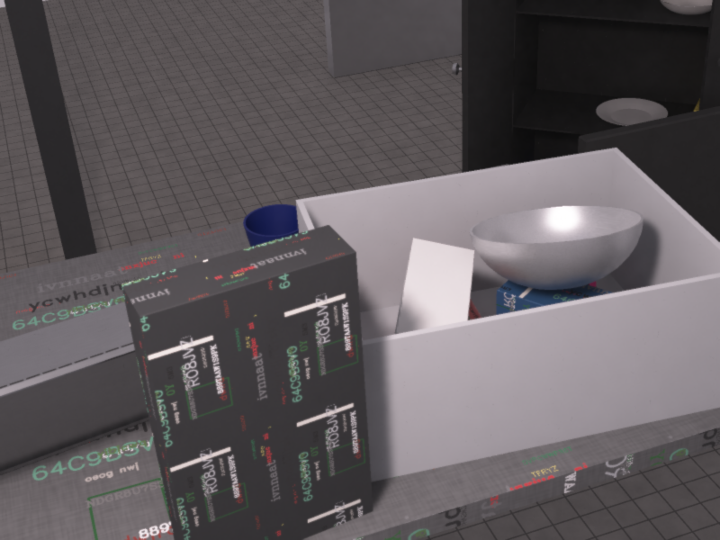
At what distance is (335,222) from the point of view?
1.240 m

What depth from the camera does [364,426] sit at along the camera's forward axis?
3.172 ft

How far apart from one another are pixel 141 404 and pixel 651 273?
0.603 m

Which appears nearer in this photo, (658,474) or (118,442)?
(118,442)

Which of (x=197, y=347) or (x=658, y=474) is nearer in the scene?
(x=197, y=347)

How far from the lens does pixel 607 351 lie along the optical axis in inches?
41.32

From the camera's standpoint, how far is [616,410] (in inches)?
43.10

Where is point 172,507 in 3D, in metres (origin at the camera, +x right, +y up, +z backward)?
(-0.168, -0.212, -0.945)

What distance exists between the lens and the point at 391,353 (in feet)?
3.231

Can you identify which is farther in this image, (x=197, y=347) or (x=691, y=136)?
(x=691, y=136)

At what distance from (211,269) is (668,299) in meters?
0.459

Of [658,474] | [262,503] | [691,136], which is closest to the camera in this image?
[262,503]

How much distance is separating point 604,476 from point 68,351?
0.635 metres

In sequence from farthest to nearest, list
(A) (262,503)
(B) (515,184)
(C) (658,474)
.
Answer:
(C) (658,474), (B) (515,184), (A) (262,503)

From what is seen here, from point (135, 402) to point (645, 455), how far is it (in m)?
0.530

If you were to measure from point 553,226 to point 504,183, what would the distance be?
0.078 m

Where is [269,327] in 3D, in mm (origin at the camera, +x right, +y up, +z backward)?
(-74, -47, -866)

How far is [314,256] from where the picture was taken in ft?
2.846

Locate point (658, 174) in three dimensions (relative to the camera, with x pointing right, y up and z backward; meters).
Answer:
(0.665, 0.214, -2.352)

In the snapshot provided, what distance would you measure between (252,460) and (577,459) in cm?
34.9

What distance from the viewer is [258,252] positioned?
0.877 meters

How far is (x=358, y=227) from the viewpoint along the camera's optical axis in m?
1.251

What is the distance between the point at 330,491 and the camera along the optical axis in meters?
0.987
